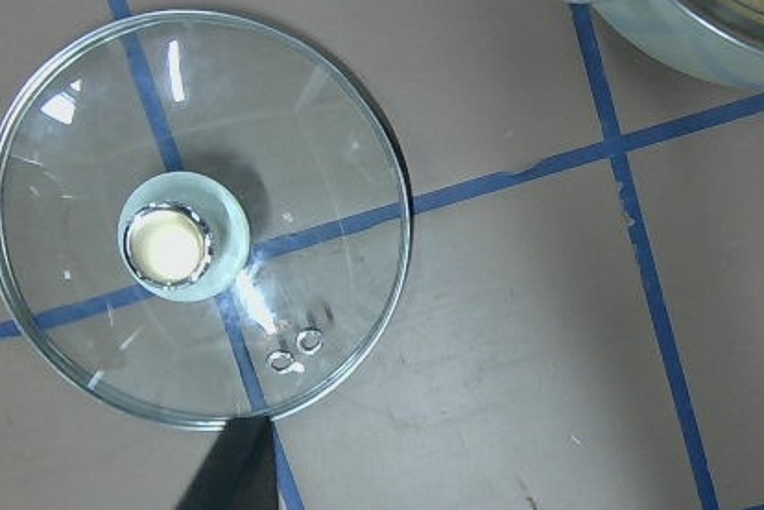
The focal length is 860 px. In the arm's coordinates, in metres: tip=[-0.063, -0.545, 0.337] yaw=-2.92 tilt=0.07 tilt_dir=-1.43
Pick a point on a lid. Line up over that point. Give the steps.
Lid: at (200, 200)
Going straight down, the gripper lands at: (502, 213)
Error right in the picture ≈ -0.155 m
Error up in the picture ≈ 0.016 m
Picture right, in the arm's axes = (cos(yaw), sin(yaw)) = (cos(-2.92), sin(-2.92)) = (-0.976, -0.220)
Picture up, in the arm's axes = (-sin(yaw), cos(yaw)) = (0.220, -0.976)
Move = error right × picture right + error up × picture up = -0.155 × (-0.976, -0.220) + 0.016 × (0.220, -0.976) = (0.155, 0.018) m
Target = tip + move = (-0.063, -0.545) + (0.155, 0.018) = (0.092, -0.527) m
Distance to move = √(0.155² + 0.018²) = 0.156 m
Already lined up (within 0.02 m)? 0.156 ≥ 0.02, so no
